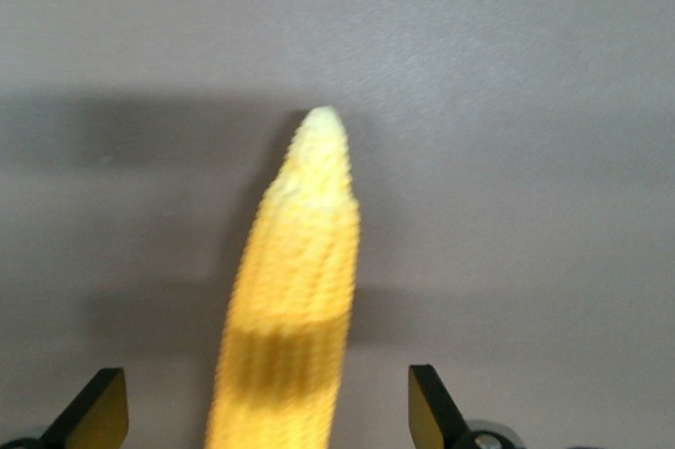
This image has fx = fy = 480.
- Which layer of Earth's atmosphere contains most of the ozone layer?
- Most of the ozone layer is in the stratosphere.
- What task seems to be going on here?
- The gripper seems to be lined up to pick up, or to have just put down, a corn cob.
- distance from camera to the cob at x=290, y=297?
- 6.4 inches
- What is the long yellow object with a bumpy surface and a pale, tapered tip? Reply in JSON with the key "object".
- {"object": "corn cob"}
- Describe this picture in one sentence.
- A yellow corn cob with a pale tip lies on a plain grey surface, with shadows across it and the two tips of a gripper at the bottom edge.
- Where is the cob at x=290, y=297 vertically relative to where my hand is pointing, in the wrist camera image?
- up 1.0 inches
